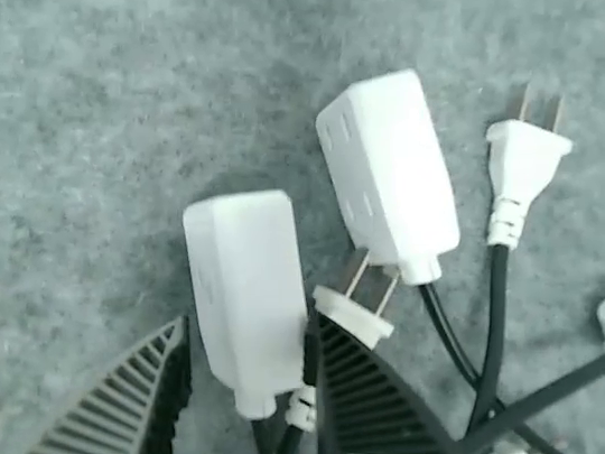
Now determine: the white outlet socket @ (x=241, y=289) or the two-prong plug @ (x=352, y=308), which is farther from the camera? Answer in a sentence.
Ranking the white outlet socket @ (x=241, y=289) and the two-prong plug @ (x=352, y=308) by depth, the farther comes out as the two-prong plug.
